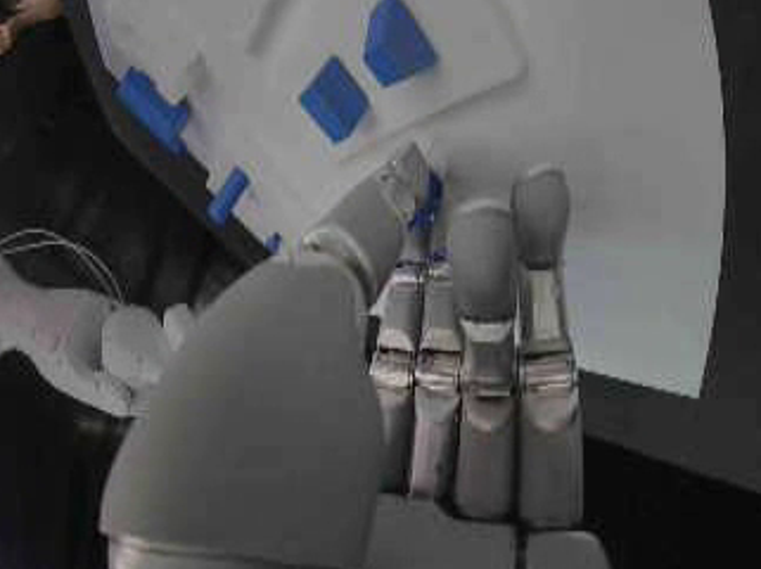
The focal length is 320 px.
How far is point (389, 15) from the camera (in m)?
0.074
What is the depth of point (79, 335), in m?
0.344
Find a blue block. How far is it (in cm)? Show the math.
Position in the image: (397, 48)
Edge pixels: (372, 11), (412, 76)
Apparent size = sqrt((412 - 372)**2 + (76 - 11)**2) = 76 px
True size ~ 1.9 cm
Depth = focal length * true size / apparent size = 320 * 1.9 / 76 = 8.0 cm
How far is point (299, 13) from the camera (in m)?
0.108
